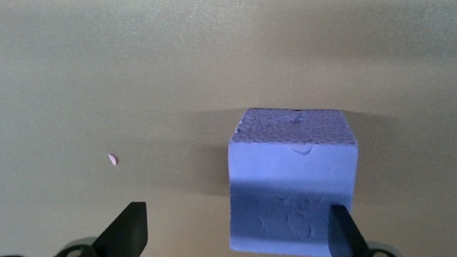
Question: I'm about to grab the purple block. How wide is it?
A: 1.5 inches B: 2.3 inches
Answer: B

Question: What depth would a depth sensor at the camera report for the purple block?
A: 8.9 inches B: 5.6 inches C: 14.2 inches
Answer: B

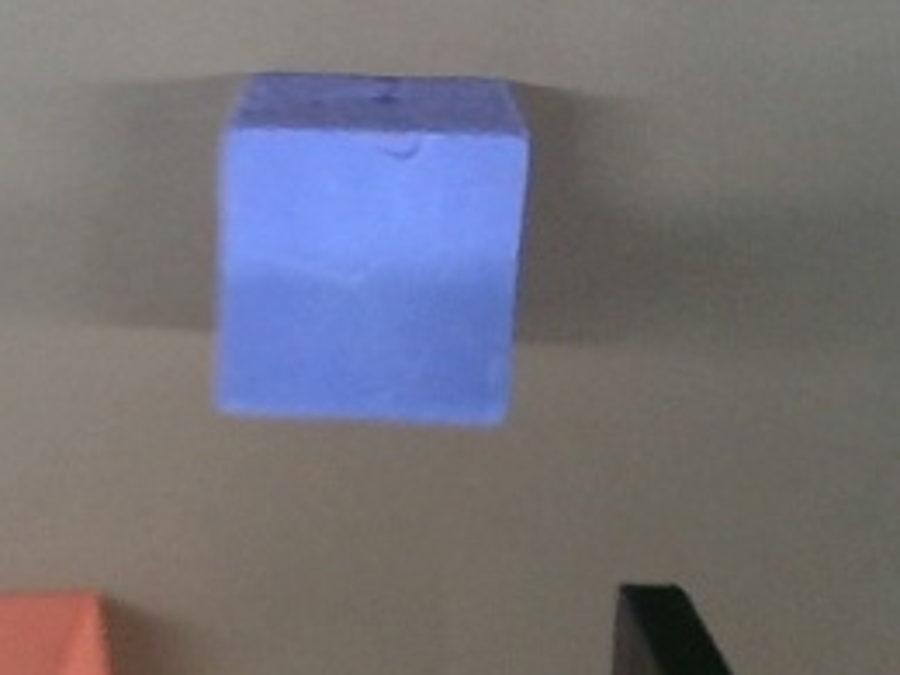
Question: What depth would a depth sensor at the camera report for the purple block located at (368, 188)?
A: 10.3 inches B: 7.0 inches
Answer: A

